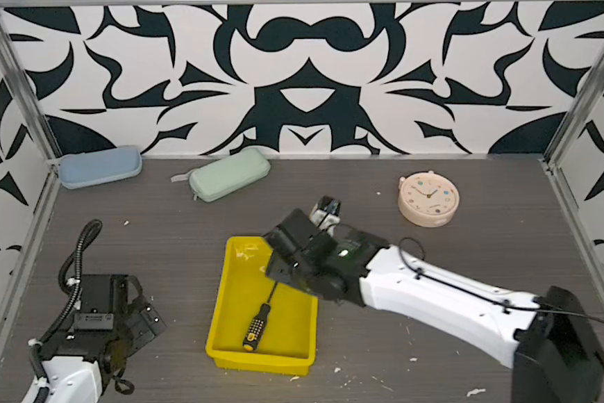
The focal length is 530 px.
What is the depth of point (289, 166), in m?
1.235
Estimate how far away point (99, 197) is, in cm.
120.2
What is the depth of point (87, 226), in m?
0.697
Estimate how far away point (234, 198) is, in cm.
116.3
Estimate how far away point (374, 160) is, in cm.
127.4
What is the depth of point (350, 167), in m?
1.226
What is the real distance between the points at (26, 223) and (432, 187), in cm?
90.2
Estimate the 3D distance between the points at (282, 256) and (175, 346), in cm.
39.6
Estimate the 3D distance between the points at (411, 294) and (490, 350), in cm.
9.4
